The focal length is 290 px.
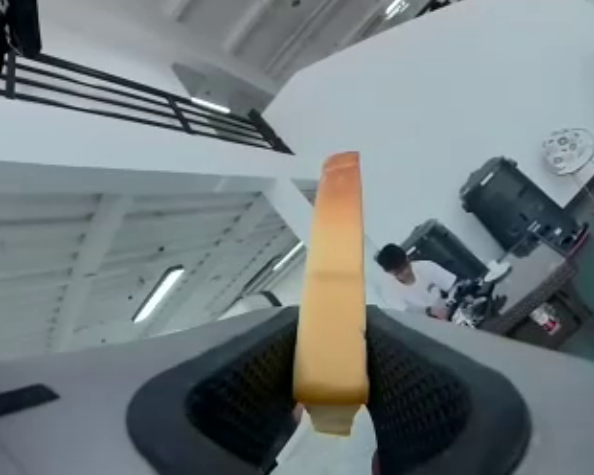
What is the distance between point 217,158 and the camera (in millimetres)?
2286

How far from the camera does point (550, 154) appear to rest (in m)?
2.10

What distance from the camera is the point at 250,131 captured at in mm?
3681

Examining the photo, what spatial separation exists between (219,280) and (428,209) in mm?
3684

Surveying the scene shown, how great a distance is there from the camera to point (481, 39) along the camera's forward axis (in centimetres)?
234.3

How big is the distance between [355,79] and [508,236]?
2471 millimetres

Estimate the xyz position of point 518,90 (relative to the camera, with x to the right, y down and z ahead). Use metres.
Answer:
(2.357, -1.449, 2.273)

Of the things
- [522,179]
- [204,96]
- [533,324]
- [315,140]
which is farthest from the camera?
[204,96]

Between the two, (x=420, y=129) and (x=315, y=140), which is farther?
(x=315, y=140)

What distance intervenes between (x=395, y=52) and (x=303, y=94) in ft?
4.32

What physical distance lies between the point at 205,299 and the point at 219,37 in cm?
511.6

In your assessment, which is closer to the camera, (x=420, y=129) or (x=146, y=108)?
(x=146, y=108)

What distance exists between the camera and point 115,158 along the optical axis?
57.71 inches

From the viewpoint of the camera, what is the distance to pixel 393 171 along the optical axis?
3068mm

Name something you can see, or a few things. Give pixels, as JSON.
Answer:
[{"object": "slice", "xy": [332, 288]}]

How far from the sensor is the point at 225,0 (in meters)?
4.21

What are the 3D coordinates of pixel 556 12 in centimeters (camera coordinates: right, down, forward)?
(300.4, -242.3, 187.5)

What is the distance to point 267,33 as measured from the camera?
525.5cm
